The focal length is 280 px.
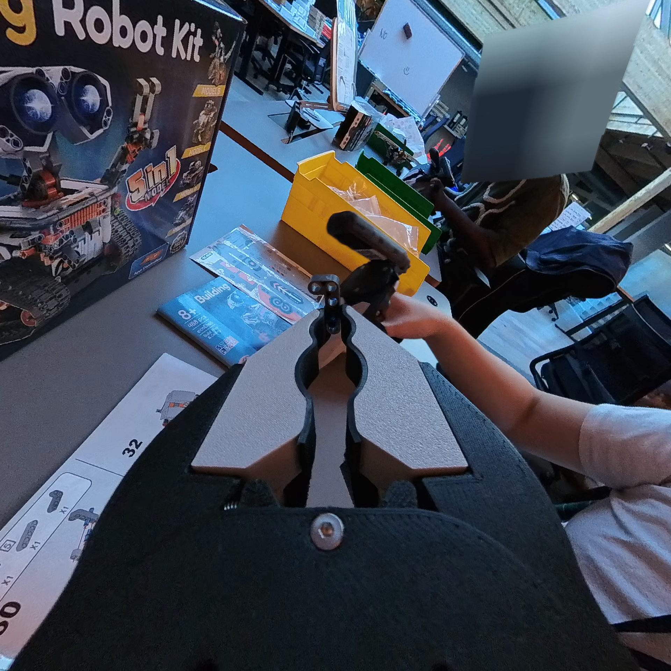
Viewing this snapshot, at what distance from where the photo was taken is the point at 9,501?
6.39 inches

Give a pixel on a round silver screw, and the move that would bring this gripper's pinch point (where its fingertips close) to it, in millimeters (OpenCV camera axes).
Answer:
[326,531], offset (-1, 51, -100)

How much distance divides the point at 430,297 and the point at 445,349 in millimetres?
314

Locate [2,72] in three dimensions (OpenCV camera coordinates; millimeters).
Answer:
(-129, -102, 109)

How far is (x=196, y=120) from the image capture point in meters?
0.227

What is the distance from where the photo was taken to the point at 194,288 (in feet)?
1.060

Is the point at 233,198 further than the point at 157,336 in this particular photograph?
Yes

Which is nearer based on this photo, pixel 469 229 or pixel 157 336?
pixel 157 336

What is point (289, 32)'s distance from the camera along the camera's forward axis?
3.366 m

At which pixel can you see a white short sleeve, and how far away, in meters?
(624, 446), 0.342 meters

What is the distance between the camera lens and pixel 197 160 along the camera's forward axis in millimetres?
261

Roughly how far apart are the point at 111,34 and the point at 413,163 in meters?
1.474

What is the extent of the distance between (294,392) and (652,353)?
1813 millimetres

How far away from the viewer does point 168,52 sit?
0.551 ft

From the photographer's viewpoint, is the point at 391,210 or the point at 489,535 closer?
the point at 489,535

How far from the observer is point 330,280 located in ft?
0.443

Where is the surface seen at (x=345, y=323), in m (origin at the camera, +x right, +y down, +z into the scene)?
(0.004, -0.005, 0.124)

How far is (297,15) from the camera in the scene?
3.748 m

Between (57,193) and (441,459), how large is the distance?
0.228 m

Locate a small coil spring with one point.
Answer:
(230, 504)
